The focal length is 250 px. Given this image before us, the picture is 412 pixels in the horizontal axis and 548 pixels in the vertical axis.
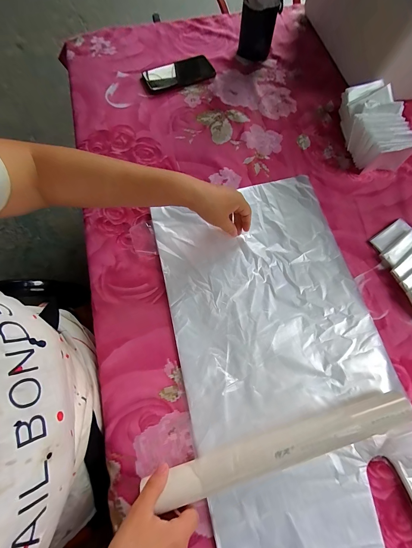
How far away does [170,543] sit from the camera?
0.828 feet

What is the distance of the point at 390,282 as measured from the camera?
0.425m

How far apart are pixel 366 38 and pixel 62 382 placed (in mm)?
839

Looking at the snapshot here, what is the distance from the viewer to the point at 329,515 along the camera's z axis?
315mm

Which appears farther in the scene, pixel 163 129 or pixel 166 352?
pixel 163 129

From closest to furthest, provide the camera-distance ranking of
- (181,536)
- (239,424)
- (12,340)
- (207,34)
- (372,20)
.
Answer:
(12,340), (181,536), (239,424), (372,20), (207,34)

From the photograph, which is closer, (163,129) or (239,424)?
(239,424)

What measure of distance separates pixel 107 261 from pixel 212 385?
26.9 centimetres

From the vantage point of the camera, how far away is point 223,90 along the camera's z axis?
566 millimetres

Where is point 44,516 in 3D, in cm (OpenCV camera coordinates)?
(-13.0, 19.6, 20.1)

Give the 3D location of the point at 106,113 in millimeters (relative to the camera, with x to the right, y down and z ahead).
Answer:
(-215, -346, 538)

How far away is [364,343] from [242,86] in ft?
1.944

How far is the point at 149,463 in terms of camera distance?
1.096ft

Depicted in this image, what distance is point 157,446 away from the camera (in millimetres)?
342

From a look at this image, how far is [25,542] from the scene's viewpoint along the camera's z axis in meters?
0.187

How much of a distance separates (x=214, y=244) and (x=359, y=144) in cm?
35.3

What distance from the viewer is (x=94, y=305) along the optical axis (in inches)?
16.23

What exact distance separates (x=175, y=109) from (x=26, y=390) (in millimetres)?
573

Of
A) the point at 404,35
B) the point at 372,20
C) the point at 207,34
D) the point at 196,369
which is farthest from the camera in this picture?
the point at 207,34

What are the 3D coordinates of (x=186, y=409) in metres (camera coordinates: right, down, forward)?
(-0.027, 0.194, 0.357)

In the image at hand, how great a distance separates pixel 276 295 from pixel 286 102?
44.9cm

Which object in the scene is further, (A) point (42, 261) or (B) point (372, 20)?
(A) point (42, 261)

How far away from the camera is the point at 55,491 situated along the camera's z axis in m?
0.213
